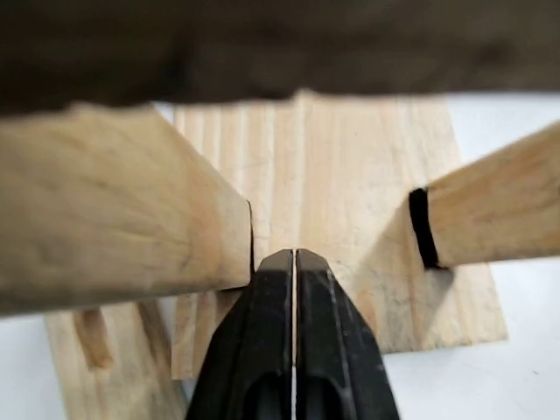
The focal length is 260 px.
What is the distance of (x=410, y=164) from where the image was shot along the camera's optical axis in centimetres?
13.0

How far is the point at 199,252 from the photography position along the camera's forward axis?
6.9 centimetres

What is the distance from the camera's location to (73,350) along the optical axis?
107 millimetres

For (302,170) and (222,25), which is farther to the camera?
(302,170)

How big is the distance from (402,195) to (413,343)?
0.213 ft

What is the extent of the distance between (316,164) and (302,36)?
0.176 ft

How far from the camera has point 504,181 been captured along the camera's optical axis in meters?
0.084

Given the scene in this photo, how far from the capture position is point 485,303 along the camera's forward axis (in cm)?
11.7

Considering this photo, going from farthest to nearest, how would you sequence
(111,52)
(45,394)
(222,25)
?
1. (45,394)
2. (222,25)
3. (111,52)

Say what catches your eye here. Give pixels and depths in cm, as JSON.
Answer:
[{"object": "board", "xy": [341, 174], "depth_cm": 12.9}]

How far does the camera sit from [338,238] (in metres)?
0.121

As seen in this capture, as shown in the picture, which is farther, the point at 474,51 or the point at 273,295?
the point at 474,51

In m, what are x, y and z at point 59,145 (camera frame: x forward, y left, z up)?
(0.045, 0.039, 0.014)

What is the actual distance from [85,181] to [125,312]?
0.081 metres

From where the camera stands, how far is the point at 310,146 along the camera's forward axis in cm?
13.3

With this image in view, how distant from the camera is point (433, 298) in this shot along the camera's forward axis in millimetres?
116

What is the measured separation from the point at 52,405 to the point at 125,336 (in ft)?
0.184

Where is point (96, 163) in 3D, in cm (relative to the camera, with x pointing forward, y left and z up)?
(5.0, 3.6, 1.3)
